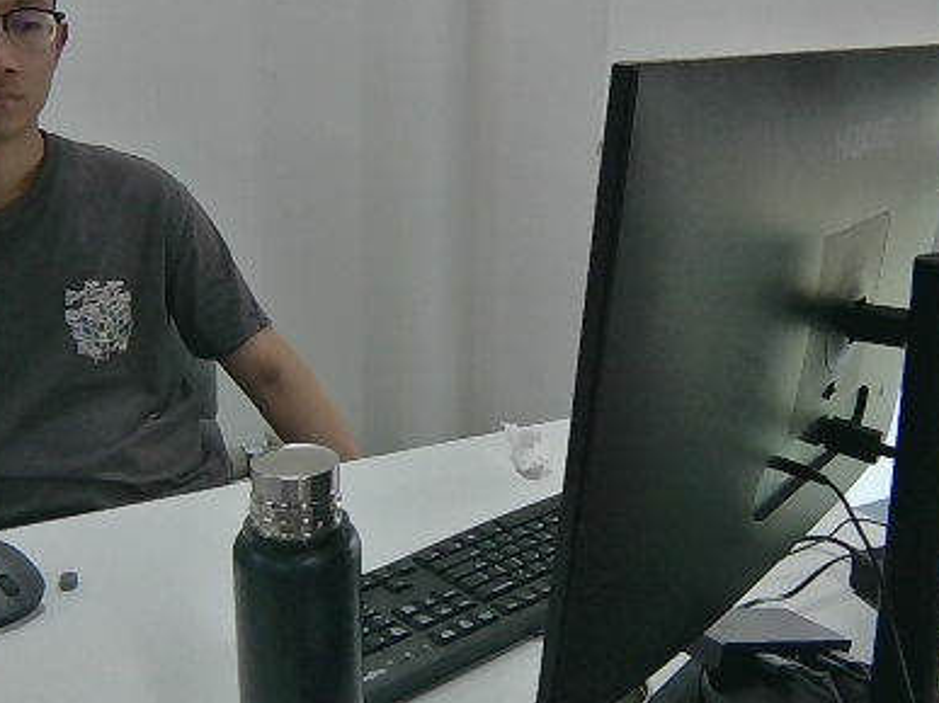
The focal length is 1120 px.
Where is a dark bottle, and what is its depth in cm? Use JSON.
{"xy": [297, 546], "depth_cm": 60.0}
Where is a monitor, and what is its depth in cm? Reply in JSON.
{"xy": [770, 187], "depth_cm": 55.0}
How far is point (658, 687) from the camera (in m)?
0.795
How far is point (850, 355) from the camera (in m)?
0.712
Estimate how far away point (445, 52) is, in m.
2.064
